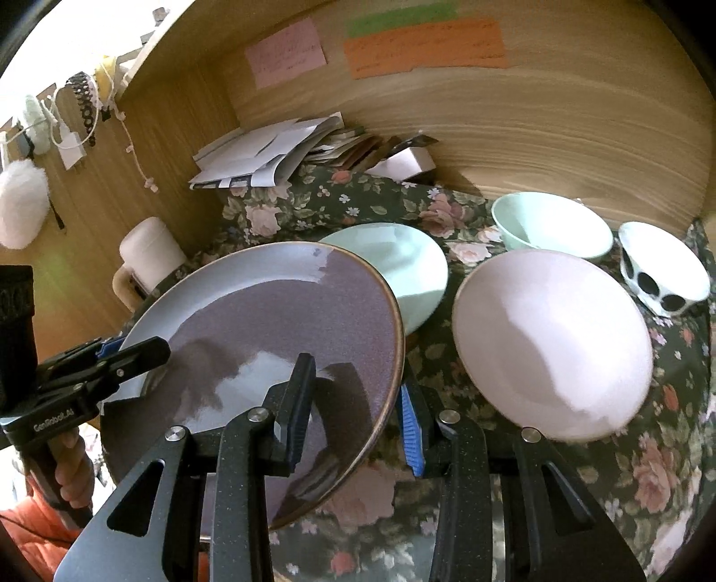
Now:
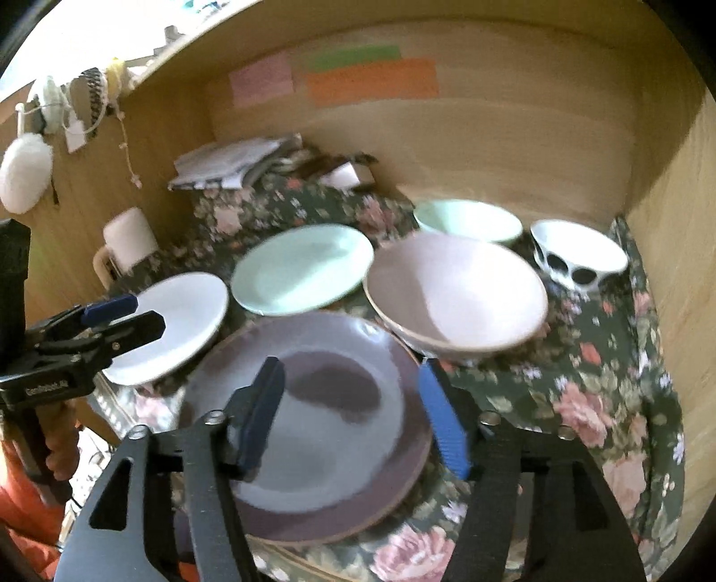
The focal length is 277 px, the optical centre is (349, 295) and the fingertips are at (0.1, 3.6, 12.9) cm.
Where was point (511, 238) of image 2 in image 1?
[603, 253]
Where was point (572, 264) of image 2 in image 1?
[664, 289]
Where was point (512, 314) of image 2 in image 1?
[613, 358]
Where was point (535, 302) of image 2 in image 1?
[637, 345]
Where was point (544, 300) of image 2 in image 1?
[646, 342]
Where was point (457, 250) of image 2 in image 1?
[556, 273]
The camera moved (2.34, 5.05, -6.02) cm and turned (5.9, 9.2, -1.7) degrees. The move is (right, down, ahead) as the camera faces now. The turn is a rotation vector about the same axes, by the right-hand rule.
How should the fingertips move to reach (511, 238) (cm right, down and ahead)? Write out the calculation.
In image 1: (603, 253)
Lens distortion: large, but it mostly cancels out here
Corrected for the turn = (603, 253) rotated by (-5.9, -9.2, 1.7) degrees = (530, 291)
Disparity in y = 291 - 238 = 53 px
Pixels from centre = 291 - 295 = -4 px
Depth = (focal length * move down - pixels from centre * move ahead) / disparity = (277 * 5.05 - (-4) * (-6.02)) / 53 = (1398.85 - 24.08) / 53 = 1374.77 / 53 = 25.9 cm
Right of the camera: about 17.5 cm
Down from the camera: about -6.2 cm
Offset = (right, down, depth) - fingertips = (17.5, -6.2, 25.9) - (0.1, 3.6, 12.9) = (17.4, -9.8, 13.0) cm
Between the fingers? no
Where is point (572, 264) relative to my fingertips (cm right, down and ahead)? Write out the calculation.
In image 1: (664, 289)
Lens distortion: too large to triangulate
Depth by eye: about 22.4 cm
Right of the camera: about 23.8 cm
Down from the camera: about -3.3 cm
Offset = (right, down, depth) - fingertips = (23.8, -3.3, 22.4) - (0.1, 3.6, 12.9) = (23.7, -6.9, 9.5) cm
Between the fingers? no
